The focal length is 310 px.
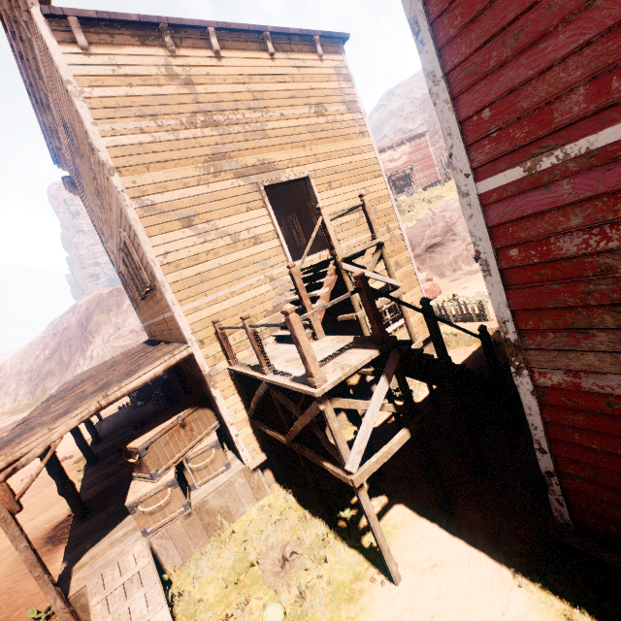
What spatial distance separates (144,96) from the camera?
684 centimetres

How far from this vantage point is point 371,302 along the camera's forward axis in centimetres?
474

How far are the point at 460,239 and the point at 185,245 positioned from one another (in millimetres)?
22312

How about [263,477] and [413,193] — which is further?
[413,193]

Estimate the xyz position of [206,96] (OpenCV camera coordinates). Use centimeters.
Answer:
(-254, -521, 757)

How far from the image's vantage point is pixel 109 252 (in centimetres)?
1397

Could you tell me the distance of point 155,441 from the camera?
22.1ft

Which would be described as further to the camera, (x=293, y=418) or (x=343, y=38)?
(x=343, y=38)

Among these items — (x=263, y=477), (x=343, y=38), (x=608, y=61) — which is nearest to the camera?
(x=608, y=61)

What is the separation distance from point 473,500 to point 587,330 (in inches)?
168

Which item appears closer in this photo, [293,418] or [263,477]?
[293,418]

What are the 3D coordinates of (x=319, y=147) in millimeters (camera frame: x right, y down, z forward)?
(275, -4879, 9266)

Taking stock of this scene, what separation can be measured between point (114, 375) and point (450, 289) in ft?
59.3

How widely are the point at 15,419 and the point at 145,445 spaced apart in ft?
154

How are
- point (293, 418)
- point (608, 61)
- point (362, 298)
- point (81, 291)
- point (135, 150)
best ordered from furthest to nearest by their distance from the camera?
point (81, 291) → point (135, 150) → point (293, 418) → point (362, 298) → point (608, 61)

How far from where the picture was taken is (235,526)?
7086 millimetres

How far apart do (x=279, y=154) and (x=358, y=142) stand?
3.12m

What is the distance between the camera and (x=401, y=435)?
15.7 feet

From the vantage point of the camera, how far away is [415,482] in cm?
637

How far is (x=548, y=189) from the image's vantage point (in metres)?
2.53

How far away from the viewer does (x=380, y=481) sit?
673cm

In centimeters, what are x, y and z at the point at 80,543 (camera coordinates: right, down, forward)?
(-521, 527, 702)

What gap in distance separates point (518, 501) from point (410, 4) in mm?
6883
